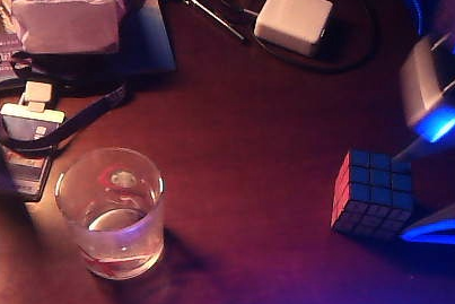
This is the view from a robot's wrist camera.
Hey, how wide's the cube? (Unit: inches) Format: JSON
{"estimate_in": 2.9}

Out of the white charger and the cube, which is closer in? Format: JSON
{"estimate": "cube"}

